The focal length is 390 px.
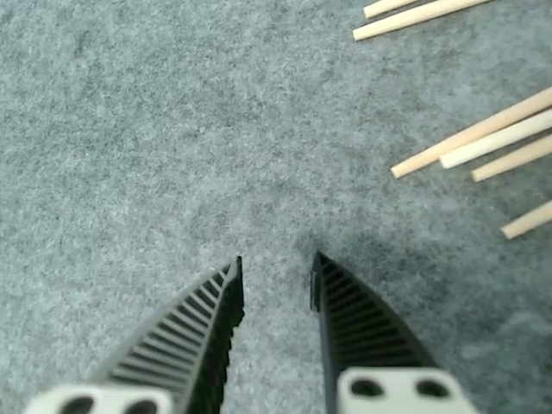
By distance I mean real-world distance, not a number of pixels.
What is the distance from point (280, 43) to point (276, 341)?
123 mm

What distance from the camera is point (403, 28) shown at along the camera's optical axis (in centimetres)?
15.3

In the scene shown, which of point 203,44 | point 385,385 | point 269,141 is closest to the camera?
point 385,385

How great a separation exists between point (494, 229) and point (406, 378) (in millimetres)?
78

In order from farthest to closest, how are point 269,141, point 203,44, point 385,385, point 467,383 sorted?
point 203,44
point 269,141
point 467,383
point 385,385

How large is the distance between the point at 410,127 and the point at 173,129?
10.2 cm

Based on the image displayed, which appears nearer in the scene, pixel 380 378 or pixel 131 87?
pixel 380 378

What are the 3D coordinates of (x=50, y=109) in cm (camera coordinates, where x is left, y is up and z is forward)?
(11.7, 5.2, 20.4)

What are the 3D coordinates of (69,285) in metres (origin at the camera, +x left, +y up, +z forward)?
(0.094, -0.035, 0.178)

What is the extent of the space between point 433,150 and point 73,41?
191 millimetres

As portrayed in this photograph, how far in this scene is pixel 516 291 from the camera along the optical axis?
12.4 cm

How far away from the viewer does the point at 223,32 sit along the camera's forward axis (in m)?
0.180

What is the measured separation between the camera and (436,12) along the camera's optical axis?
0.149 metres

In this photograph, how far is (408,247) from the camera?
13.7 cm

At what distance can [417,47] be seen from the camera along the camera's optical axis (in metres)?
0.150

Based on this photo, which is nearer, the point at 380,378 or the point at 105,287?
the point at 380,378

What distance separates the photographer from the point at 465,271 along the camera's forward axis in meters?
0.130

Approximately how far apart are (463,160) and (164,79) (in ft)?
0.443

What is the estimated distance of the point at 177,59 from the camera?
18.5 centimetres

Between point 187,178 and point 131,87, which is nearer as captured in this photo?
point 187,178

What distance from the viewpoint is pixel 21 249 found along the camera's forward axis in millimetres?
191

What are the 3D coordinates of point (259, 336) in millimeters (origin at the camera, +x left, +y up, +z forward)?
(6, -48, 147)

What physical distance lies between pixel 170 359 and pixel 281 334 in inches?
2.59
